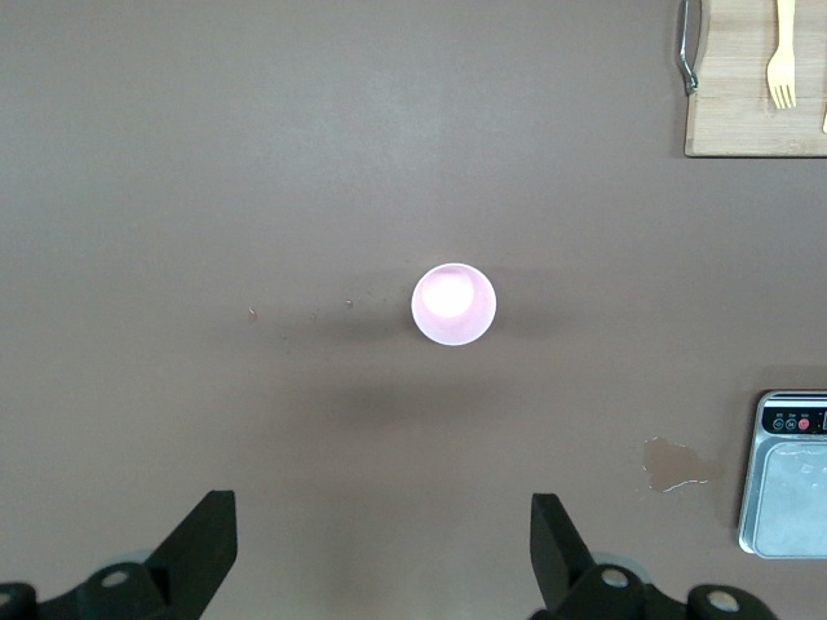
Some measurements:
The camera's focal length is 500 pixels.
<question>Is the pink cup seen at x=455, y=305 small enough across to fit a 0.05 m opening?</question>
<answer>No.</answer>
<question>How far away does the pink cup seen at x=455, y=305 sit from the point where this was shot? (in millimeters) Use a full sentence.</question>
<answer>The camera is separated from the pink cup seen at x=455, y=305 by 521 mm.</answer>
